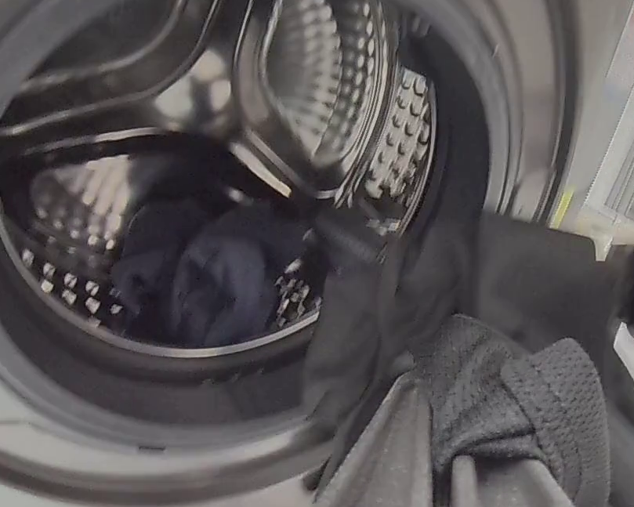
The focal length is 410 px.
<question>What depth would a depth sensor at the camera report for the spot at (234, 84)? I need it in m.</question>
<answer>0.415</answer>
<question>What depth would a depth sensor at the camera report for the spot at (168, 124)? I need it in m.</question>
<answer>0.421</answer>
<question>What depth would a depth sensor at the camera report for the spot at (171, 135)? I need it in m.</question>
<answer>0.432</answer>
